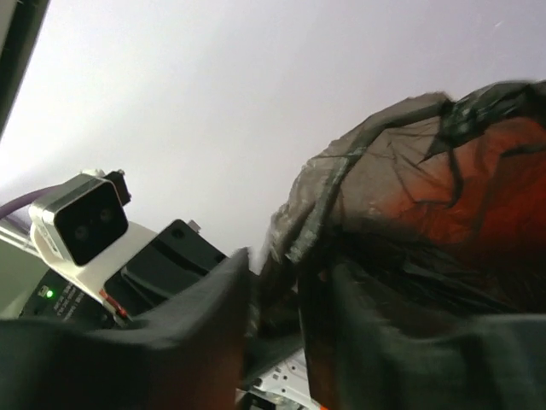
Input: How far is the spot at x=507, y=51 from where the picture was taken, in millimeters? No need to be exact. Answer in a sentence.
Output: In this image, the depth of the spot at x=507, y=51 is roughly 608 mm.
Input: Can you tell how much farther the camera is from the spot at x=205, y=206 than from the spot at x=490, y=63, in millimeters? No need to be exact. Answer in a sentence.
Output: The spot at x=205, y=206 sits deeper in the scene than the spot at x=490, y=63, by 157 mm.
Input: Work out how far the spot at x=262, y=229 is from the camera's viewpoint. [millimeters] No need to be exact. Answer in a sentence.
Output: In camera coordinates, the spot at x=262, y=229 has a depth of 784 mm.
